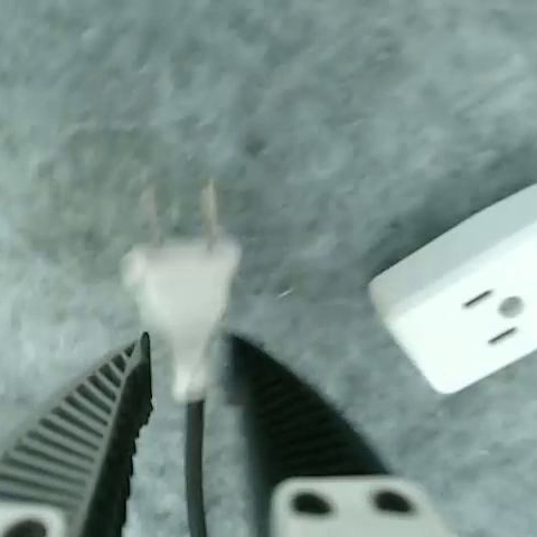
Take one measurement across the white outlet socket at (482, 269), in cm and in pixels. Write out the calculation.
Real size ≈ 3.4 cm
Endpoints: (457, 224), (529, 353)
Size in pixels = √((529 - 457)² + (353 - 224)²) = 148 px
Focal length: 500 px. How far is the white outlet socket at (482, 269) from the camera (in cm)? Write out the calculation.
Distance from the camera = focal length × real size / size in pixels = 500 × 3.4 / 148 = 11.5 cm
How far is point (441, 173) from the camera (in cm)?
12.6
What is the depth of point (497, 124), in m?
0.123
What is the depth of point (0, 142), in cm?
12.4
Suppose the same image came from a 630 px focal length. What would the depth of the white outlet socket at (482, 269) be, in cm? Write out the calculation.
Distance from the camera = focal length × real size / size in pixels = 630 × 3.4 / 148 = 14.5 cm
